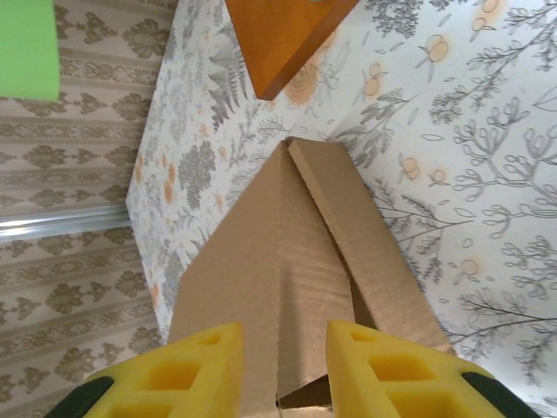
| farther from lens, the point at (77, 332) or the point at (223, 83) | the point at (77, 332) |
| the point at (77, 332) to the point at (50, 218) dist | 26.7 cm |
| depth difference (the point at (312, 72) farther than the point at (475, 271)) | 8.3 cm |
| the point at (17, 201) distance from viewpoint | 70.4 cm |
| more distant: the point at (533, 346) or the point at (50, 218) | the point at (50, 218) |
| spatial distance the point at (475, 271) to the point at (533, 346) | 4.3 cm |
